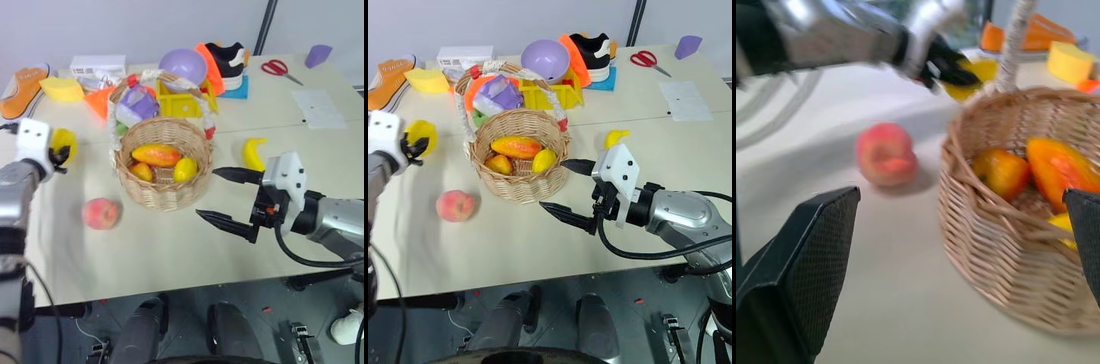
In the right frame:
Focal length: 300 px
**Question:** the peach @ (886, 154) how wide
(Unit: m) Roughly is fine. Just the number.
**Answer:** 0.06

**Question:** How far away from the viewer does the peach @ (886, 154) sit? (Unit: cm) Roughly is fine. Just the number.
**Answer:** 29

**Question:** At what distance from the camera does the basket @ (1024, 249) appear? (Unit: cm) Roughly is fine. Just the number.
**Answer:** 17

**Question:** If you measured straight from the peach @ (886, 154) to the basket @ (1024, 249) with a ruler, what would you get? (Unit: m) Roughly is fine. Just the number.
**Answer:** 0.17

